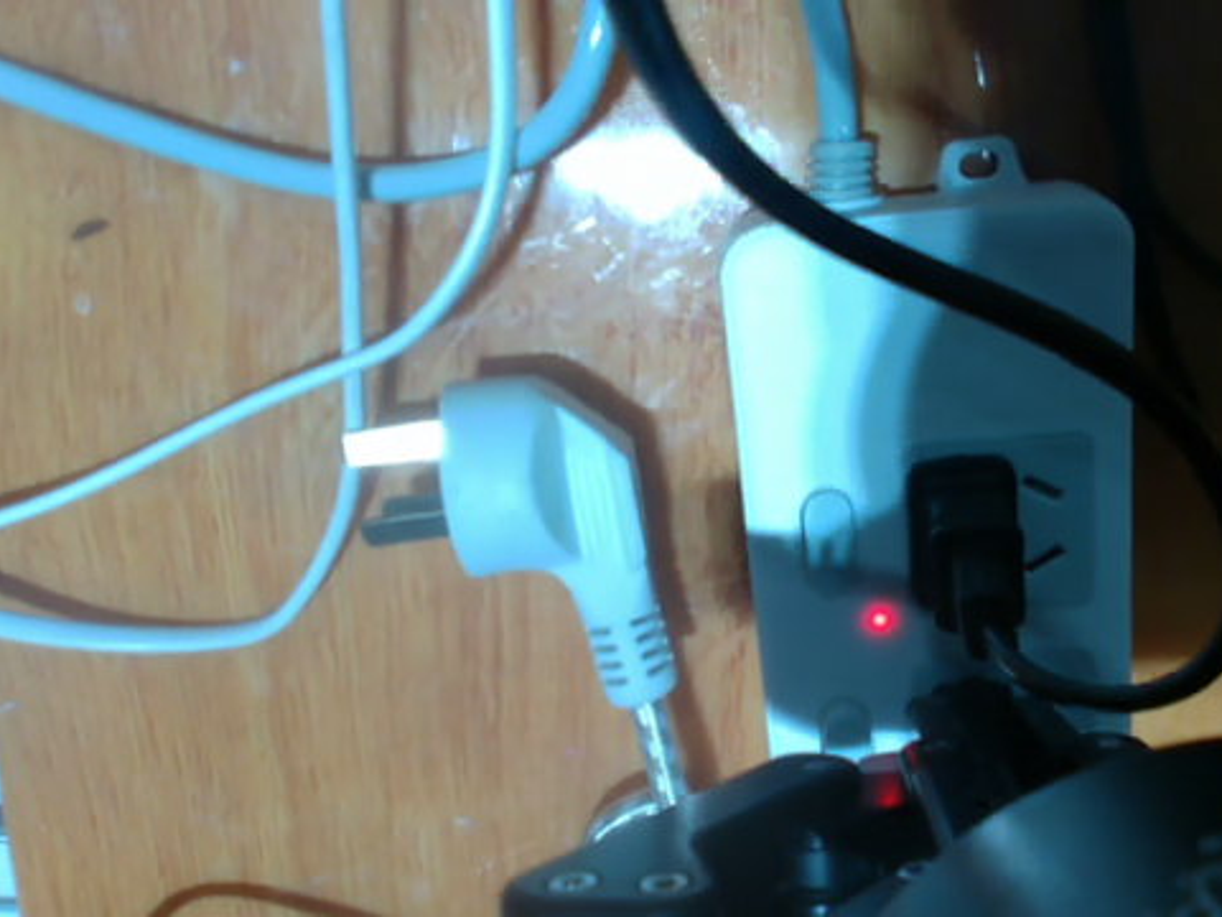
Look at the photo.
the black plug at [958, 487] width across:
1.9cm
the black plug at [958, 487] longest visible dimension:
3.4cm
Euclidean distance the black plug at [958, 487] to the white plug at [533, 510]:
7.4cm
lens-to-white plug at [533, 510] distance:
20.3cm
